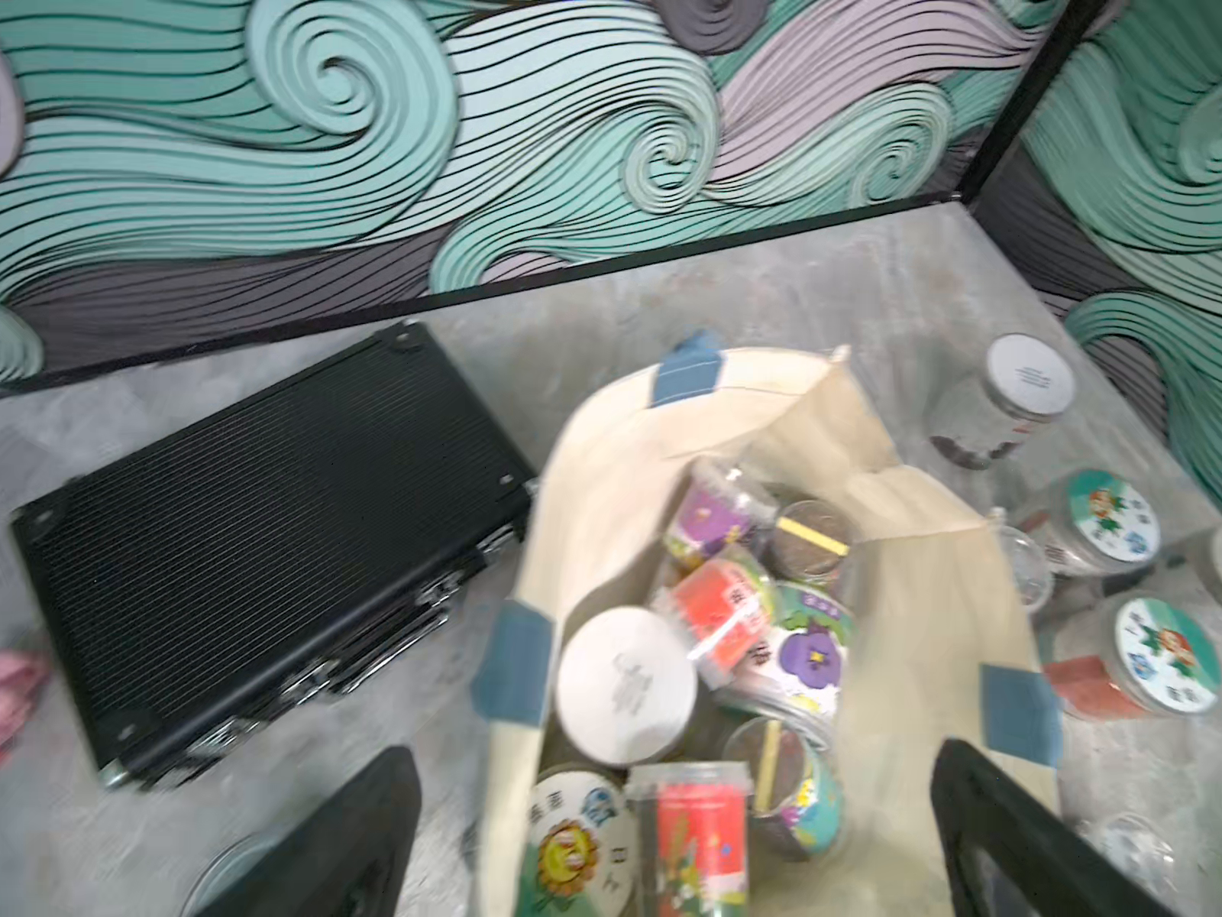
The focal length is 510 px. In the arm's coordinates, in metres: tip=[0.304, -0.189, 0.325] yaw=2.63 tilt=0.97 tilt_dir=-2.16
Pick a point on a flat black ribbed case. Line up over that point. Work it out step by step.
Flat black ribbed case: pixel (269, 541)
Spot straight below the gripper: (628, 762)
Offset right in the image ≈ -0.251 m
Offset up in the image ≈ 0.126 m
Image right, in the arm's axes = (cos(yaw), sin(yaw)) = (cos(2.63), sin(2.63)) = (-0.872, 0.490)
Image up, in the arm's axes = (-sin(yaw), cos(yaw)) = (-0.490, -0.872)
Move = offset right · image right + offset up · image up = -0.251 · (-0.872, 0.490) + 0.126 · (-0.490, -0.872) = (0.157, -0.233) m
New position = tip + move = (0.304, -0.189) + (0.157, -0.233) = (0.461, -0.422) m
Distance to move = √(0.157² + (-0.233)²) = 0.281 m
Lined up to begin with (within 0.02 m)? 0.281 ≥ 0.02, so no
